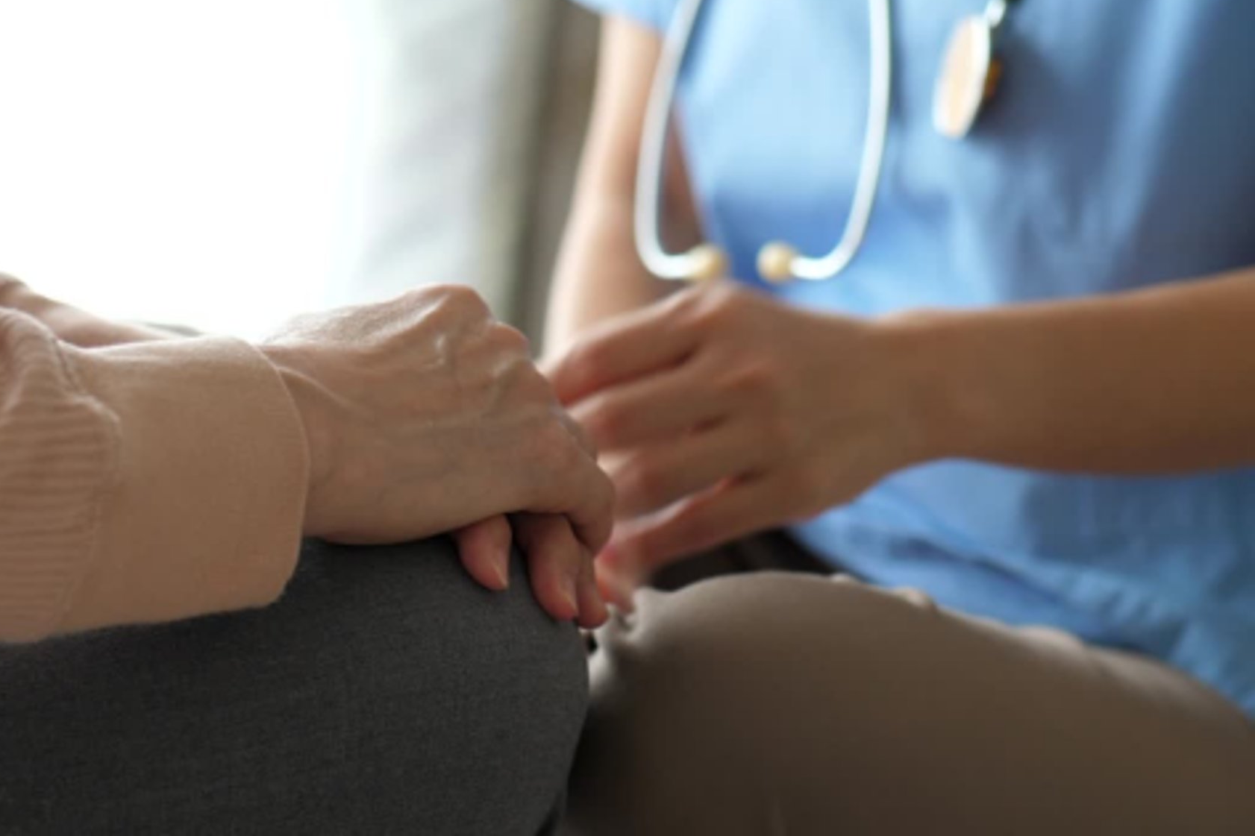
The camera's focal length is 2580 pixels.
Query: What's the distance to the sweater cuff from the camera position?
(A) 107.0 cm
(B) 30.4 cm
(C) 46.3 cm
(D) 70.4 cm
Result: (D)
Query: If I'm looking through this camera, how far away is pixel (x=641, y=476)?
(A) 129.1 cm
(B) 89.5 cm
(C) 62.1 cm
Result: (B)
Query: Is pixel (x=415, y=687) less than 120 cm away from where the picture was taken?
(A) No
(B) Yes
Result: (B)
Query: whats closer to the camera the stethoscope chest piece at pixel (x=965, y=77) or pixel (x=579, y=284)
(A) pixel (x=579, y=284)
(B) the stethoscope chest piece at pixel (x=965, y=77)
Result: (B)
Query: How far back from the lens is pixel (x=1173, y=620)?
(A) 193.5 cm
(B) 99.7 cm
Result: (B)
